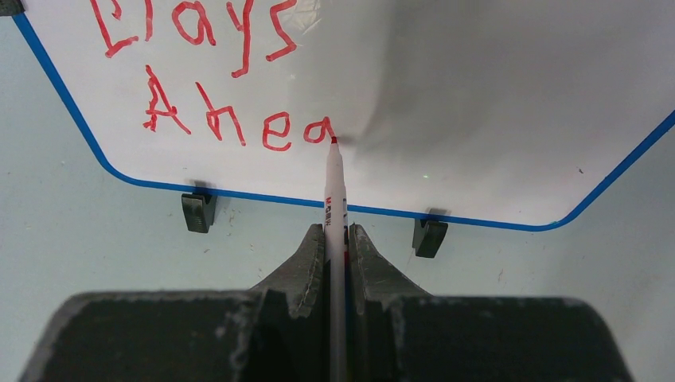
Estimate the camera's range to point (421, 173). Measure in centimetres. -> 19.3
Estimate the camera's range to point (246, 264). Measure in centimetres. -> 23.6
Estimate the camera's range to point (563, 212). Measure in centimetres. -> 21.0
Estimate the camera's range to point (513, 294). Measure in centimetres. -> 24.4
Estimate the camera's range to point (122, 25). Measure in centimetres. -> 13.9
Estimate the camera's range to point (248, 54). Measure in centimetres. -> 14.6
